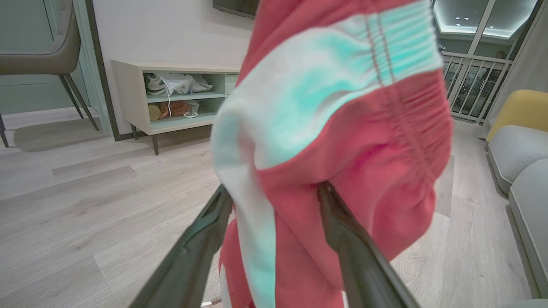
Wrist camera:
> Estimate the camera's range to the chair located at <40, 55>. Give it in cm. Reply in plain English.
115 centimeters.
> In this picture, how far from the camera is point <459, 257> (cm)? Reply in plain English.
About 85 centimeters.
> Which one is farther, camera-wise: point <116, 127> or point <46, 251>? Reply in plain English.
That would be point <116, 127>.
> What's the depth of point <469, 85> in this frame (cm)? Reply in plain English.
The depth is 293 centimeters.
